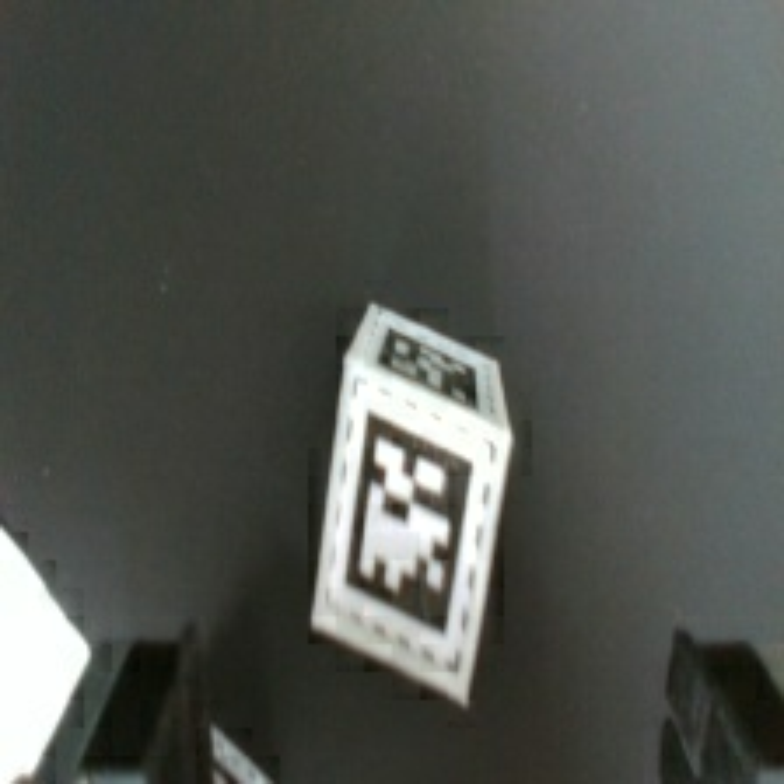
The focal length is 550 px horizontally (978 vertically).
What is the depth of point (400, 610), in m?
0.10
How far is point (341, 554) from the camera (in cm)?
10.4
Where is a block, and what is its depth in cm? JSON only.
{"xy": [421, 435], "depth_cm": 10.0}
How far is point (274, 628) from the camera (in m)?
0.14
